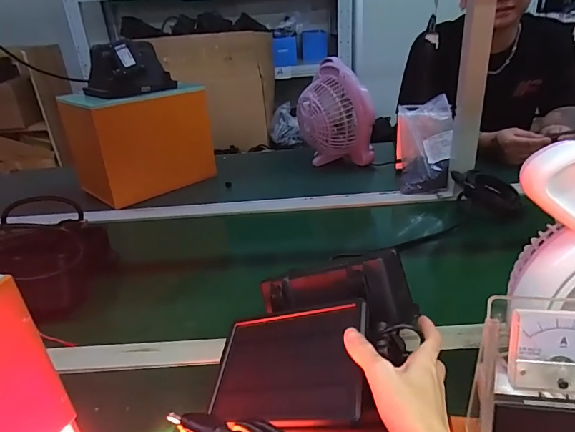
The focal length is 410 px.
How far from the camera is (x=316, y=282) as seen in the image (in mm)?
471

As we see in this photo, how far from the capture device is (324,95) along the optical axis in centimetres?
107.4

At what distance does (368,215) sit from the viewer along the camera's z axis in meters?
1.123

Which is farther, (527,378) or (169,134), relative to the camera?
(169,134)

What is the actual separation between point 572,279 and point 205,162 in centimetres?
92.9

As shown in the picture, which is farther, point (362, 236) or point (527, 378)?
point (362, 236)

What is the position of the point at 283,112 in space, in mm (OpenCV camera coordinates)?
(-21, -541, 2138)

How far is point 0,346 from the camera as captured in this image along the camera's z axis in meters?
0.278

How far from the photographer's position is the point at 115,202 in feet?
3.217

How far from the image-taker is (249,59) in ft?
6.605

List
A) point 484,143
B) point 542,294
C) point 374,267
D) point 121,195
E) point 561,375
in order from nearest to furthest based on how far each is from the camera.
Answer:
point 561,375
point 542,294
point 374,267
point 121,195
point 484,143

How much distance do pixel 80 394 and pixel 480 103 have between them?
0.843 m

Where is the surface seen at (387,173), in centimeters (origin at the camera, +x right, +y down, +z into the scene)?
(28.0, -11.9, 113.9)

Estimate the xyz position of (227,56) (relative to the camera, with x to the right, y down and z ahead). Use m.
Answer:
(-0.285, -0.763, 1.952)

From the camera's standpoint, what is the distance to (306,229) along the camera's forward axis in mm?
1118

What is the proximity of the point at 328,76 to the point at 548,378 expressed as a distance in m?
0.941

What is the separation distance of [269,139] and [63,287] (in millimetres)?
1637

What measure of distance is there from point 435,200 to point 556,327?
2.219 ft

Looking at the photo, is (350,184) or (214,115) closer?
(350,184)

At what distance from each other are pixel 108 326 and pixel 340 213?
638 mm

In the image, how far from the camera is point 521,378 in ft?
0.926

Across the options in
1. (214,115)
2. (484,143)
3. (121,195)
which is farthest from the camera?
(214,115)

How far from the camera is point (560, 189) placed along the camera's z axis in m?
0.321
